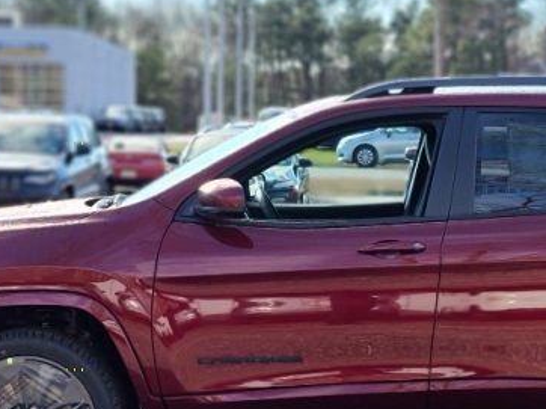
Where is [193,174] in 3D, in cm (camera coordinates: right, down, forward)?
(-34, -13, 575)

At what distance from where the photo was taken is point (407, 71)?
30.6 feet

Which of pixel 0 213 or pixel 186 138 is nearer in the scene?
pixel 0 213

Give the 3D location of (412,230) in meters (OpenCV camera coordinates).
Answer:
(0.60, 0.11, 5.59)

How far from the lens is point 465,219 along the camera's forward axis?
562 centimetres

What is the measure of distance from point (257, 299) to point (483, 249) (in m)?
0.99

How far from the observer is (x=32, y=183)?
10034 mm

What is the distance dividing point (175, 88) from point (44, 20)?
30.5 metres

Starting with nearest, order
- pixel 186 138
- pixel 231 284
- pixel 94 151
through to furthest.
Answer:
pixel 231 284, pixel 186 138, pixel 94 151

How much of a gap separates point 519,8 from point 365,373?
3981 millimetres

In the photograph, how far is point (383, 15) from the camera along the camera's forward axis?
8.92 meters

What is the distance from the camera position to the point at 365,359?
5.54 metres

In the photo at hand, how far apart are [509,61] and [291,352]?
4289 mm

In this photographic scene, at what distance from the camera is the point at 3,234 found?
18.3 ft

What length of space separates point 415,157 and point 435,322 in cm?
80

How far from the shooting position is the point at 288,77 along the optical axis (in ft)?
29.2

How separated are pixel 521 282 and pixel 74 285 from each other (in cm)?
189

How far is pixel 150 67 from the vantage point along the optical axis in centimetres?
1759

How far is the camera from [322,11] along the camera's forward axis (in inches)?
353

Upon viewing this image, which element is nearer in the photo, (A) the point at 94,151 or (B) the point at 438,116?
(B) the point at 438,116

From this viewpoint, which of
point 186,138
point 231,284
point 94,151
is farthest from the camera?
point 94,151

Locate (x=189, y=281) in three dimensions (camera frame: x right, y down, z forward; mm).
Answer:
(-350, 324, 5519)
